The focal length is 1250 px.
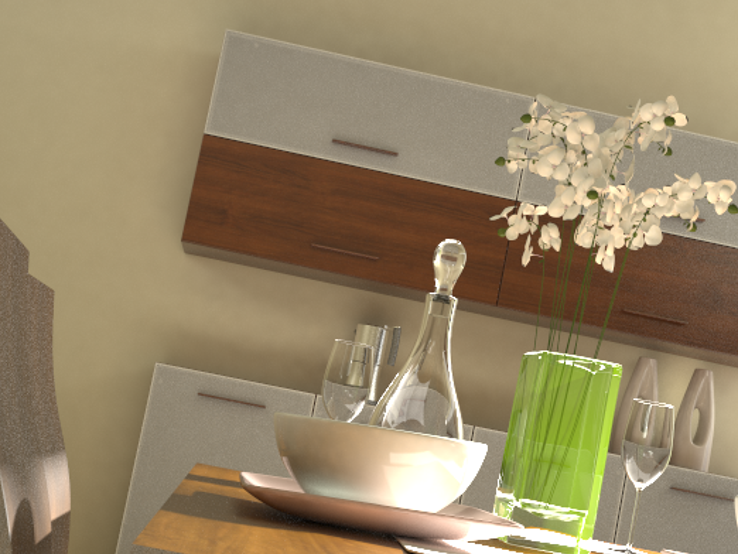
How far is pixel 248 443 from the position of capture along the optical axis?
440 cm

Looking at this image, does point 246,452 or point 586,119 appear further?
point 246,452

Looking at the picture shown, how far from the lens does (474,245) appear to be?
456 centimetres

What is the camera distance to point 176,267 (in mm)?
4779

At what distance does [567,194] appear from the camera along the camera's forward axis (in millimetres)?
1639

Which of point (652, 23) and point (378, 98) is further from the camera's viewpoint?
point (652, 23)

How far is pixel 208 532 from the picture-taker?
955 millimetres

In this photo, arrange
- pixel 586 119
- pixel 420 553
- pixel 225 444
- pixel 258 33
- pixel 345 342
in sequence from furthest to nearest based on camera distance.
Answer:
pixel 258 33, pixel 225 444, pixel 345 342, pixel 586 119, pixel 420 553

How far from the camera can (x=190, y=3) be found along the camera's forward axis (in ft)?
16.1

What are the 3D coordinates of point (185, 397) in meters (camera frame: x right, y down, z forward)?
(-0.64, 0.43, 4.39)

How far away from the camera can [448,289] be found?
1968 mm

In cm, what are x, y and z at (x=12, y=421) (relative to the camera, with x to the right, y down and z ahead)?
(-33, 14, 116)

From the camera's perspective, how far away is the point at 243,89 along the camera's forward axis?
4.53 m

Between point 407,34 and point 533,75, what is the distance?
0.52 meters

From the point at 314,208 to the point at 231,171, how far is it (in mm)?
325

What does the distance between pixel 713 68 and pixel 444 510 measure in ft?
13.2

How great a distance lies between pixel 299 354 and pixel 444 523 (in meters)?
3.60

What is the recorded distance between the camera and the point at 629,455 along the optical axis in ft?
6.16

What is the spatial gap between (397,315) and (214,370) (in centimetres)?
74

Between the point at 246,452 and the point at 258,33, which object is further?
the point at 258,33

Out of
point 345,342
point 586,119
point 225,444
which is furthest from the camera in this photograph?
point 225,444

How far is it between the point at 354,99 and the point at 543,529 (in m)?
3.16

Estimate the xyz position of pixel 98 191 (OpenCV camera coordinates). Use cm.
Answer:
(-103, -32, 478)
